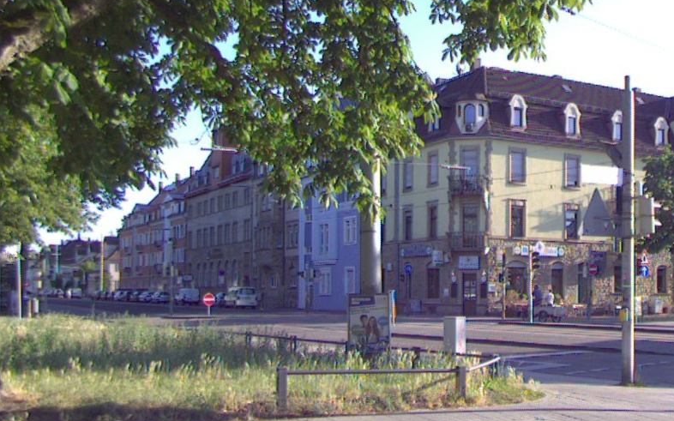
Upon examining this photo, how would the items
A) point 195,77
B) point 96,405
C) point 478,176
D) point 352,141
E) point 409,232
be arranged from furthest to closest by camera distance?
point 409,232 > point 478,176 > point 195,77 > point 352,141 > point 96,405

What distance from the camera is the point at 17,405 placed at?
7.64 meters

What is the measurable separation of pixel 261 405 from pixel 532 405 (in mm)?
2766

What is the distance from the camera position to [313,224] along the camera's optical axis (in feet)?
242

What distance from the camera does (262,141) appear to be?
1214 cm

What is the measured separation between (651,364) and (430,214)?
43174 mm

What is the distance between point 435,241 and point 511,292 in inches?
241

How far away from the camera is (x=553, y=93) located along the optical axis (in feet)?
194

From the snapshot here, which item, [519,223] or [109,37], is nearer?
[109,37]

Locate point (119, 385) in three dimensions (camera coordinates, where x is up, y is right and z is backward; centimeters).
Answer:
(-172, -217, -897)

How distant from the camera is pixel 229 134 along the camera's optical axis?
499 inches

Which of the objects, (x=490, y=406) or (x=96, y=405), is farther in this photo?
(x=490, y=406)

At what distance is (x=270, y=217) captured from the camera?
81576 millimetres

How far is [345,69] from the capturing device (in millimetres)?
10177

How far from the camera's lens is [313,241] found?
73.8 m

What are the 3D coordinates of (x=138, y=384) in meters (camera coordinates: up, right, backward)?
(-1.73, -1.99, -8.99)

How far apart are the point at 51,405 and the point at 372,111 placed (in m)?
5.76

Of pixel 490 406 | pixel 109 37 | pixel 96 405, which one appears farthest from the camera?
pixel 109 37

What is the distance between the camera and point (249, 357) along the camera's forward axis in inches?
513

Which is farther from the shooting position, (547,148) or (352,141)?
(547,148)

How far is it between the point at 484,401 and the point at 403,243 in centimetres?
5100

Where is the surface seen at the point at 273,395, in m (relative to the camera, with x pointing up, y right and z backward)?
(-1.77, -0.61, -8.51)

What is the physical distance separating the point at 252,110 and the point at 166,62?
131 centimetres
